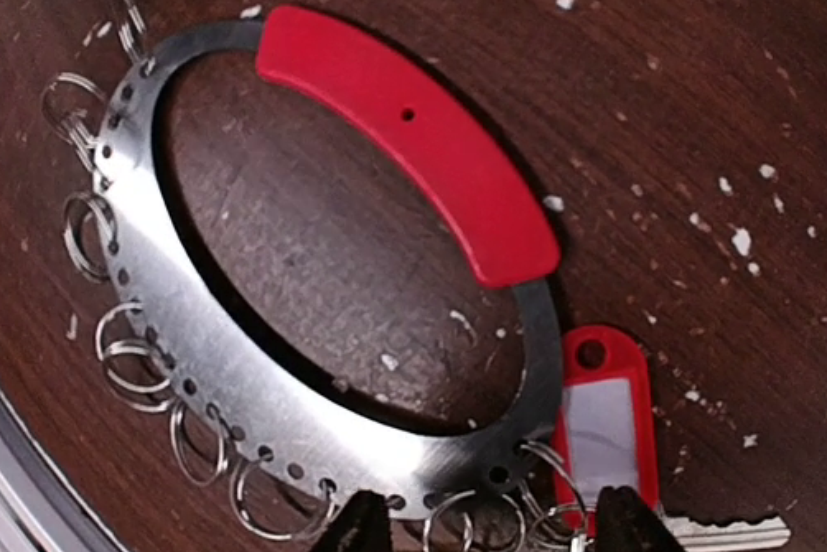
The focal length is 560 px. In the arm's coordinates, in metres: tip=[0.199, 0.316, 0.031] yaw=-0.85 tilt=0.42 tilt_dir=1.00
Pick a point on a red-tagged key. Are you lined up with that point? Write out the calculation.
Red-tagged key: at (605, 427)
Going straight down, the gripper lands at: (502, 476)
Error right in the picture: about 0.022 m
Error up in the picture: about 0.011 m
Picture right, in the arm's axes = (cos(yaw), sin(yaw)) = (cos(-0.85), sin(-0.85)) = (0.660, -0.751)
Picture up, in the arm's axes = (-sin(yaw), cos(yaw)) = (0.751, 0.660)
Move = error right * picture right + error up * picture up = 0.022 * (0.660, -0.751) + 0.011 * (0.751, 0.660) = (0.023, -0.009) m
Target = tip + move = (0.199, 0.316) + (0.023, -0.009) = (0.222, 0.307) m
Length of the move = sqrt(0.023^2 + (-0.009)^2) = 0.025 m
Lined up (within 0.02 m)? 0.025 >= 0.02, so no
